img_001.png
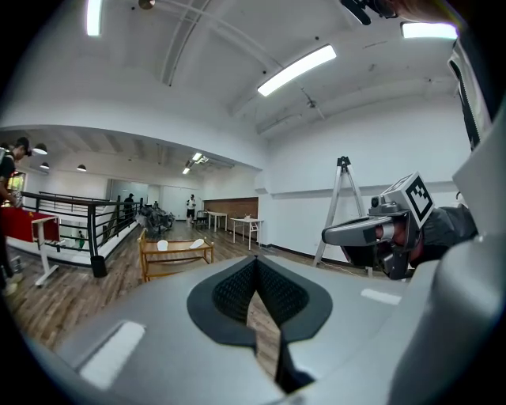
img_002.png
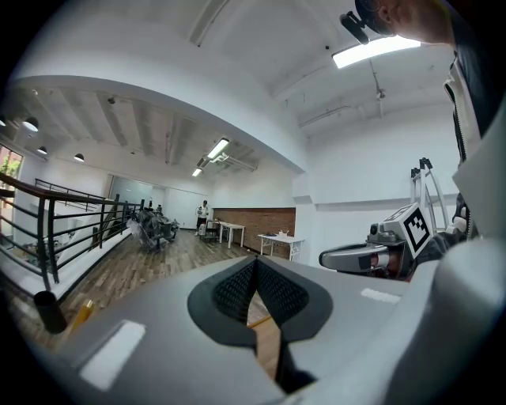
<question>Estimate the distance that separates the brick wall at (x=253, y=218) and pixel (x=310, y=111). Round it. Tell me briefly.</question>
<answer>Estimated: 329 centimeters.</answer>
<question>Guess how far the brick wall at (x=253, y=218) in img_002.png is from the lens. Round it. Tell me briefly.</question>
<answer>Approximately 386 centimeters.</answer>
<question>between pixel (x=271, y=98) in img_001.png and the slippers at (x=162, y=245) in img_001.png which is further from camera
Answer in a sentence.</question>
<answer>The farther one is pixel (x=271, y=98) in img_001.png.</answer>
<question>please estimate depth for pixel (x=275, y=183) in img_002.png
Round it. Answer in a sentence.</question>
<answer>The camera is 332 centimeters from pixel (x=275, y=183) in img_002.png.</answer>
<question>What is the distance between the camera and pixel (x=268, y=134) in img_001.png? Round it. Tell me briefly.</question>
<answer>Approximately 314 centimeters.</answer>
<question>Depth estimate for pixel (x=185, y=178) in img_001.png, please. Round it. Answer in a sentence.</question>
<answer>The camera is 608 centimeters from pixel (x=185, y=178) in img_001.png.</answer>
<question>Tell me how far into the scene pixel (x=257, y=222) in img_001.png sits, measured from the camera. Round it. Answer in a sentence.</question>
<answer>Its depth is about 324 centimeters.</answer>
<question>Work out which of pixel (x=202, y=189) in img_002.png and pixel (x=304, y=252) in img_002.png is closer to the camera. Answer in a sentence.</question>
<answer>Pixel (x=304, y=252) in img_002.png is closer to the camera.</answer>
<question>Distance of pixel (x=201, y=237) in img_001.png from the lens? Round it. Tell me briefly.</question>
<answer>Maybe 367 centimeters.</answer>
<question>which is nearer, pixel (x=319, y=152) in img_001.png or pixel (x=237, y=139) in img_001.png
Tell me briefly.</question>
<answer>Pixel (x=319, y=152) in img_001.png.</answer>
